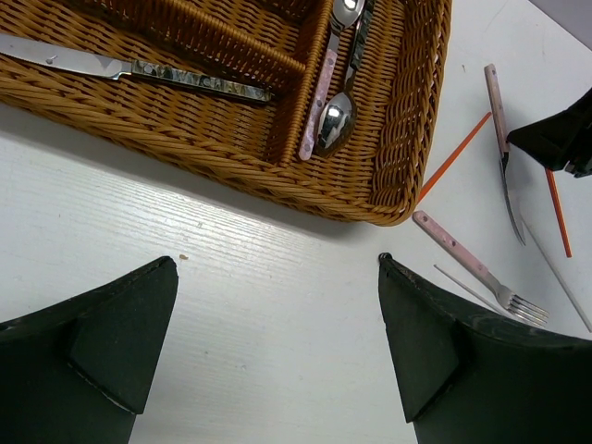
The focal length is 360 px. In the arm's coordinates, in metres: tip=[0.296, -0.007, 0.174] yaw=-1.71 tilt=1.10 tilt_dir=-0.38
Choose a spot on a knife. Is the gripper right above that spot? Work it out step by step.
Knife: at (511, 187)
Where the gripper would land: (198, 276)
Error right in the picture: about 0.384 m
Error up in the picture: about 0.115 m
Picture right, in the arm's axes = (cos(yaw), sin(yaw)) = (cos(-1.71), sin(-1.71)) = (-0.139, -0.990)
Picture up, in the arm's axes = (-sin(yaw), cos(yaw)) = (0.990, -0.139)
Move = error right * picture right + error up * picture up = 0.384 * (-0.139, -0.990) + 0.115 * (0.990, -0.139) = (0.060, -0.396) m
New position = tip + move = (0.296, -0.007) + (0.060, -0.396) = (0.356, -0.403) m
Distance to move = sqrt(0.060^2 + (-0.396)^2) = 0.401 m
Lined up (within 0.02 m)? 0.401 >= 0.02, so no
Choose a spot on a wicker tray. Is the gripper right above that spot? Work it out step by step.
Wicker tray: at (391, 122)
Where the gripper would land: (198, 276)
Error right in the picture: about 0.180 m
Error up in the picture: about 0.156 m
Picture right, in the arm's axes = (cos(yaw), sin(yaw)) = (cos(-1.71), sin(-1.71)) = (-0.139, -0.990)
Picture up, in the arm's axes = (-sin(yaw), cos(yaw)) = (0.990, -0.139)
Move = error right * picture right + error up * picture up = 0.180 * (-0.139, -0.990) + 0.156 * (0.990, -0.139) = (0.129, -0.200) m
New position = tip + move = (0.296, -0.007) + (0.129, -0.200) = (0.425, -0.207) m
Distance to move = sqrt(0.129^2 + (-0.200)^2) = 0.238 m
Lined up (within 0.02 m)? 0.238 >= 0.02, so no
